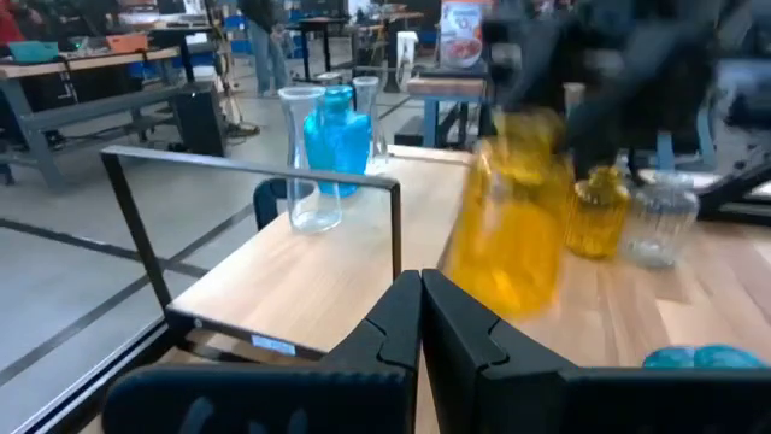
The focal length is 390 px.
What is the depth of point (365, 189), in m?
0.52
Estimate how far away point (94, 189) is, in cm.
280.0
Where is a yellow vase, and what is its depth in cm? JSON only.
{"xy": [507, 247], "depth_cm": 20.4}
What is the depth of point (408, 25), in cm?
489.2
